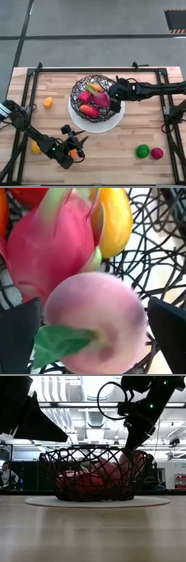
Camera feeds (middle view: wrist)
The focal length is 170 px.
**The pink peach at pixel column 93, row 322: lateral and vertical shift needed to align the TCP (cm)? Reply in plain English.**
Pointing the fingers straight at the pink peach at pixel column 93, row 322 calls for a shift of 0.4 centimeters to the left and 0.3 centimeters down.

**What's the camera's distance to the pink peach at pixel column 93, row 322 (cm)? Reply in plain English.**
The depth at the pink peach at pixel column 93, row 322 is 10.0 centimeters.

